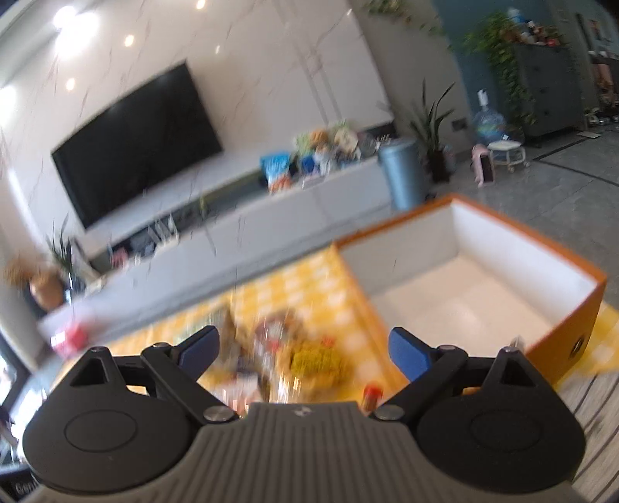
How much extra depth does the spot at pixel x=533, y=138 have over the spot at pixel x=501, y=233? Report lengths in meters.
About 1.40 meters.
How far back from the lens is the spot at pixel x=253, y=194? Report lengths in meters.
1.86 meters or so.
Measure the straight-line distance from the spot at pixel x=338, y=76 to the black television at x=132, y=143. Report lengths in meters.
approx 1.39 meters
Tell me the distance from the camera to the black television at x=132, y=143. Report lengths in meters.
Depth: 1.48 meters.
